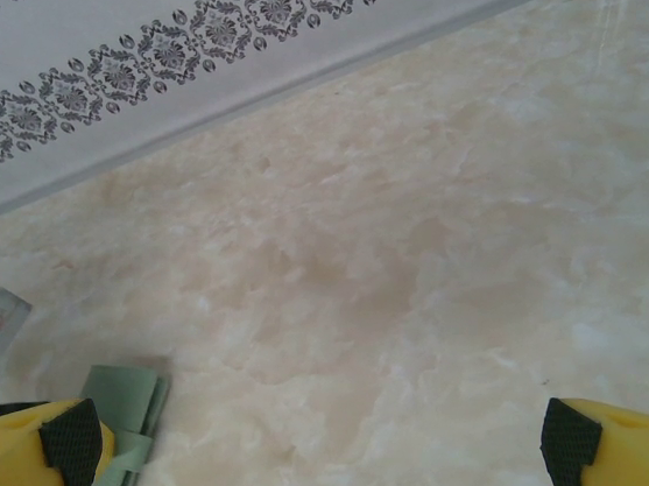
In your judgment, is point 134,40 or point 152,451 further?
point 134,40

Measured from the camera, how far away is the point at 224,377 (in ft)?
1.08

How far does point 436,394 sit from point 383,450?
0.151 ft

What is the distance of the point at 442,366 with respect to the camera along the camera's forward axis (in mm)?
287

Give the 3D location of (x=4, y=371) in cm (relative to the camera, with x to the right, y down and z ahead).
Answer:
(-28.7, 11.5, 40.1)

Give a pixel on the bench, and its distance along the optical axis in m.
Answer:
(413, 255), 0.336 m

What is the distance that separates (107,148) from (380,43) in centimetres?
33.4

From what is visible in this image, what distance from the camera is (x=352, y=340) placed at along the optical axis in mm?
315

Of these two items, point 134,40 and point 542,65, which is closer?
point 542,65

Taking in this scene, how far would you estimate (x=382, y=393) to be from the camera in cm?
28.9

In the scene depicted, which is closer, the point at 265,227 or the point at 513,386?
the point at 513,386

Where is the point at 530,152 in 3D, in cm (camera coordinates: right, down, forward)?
(15.8, -7.0, 35.3)

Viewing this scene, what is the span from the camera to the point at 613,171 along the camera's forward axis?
0.32 m

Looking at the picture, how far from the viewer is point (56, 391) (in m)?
0.37

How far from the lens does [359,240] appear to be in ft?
1.17

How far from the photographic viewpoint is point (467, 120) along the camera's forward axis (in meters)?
0.39

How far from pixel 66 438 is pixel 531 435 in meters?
0.24

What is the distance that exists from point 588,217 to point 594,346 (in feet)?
0.30
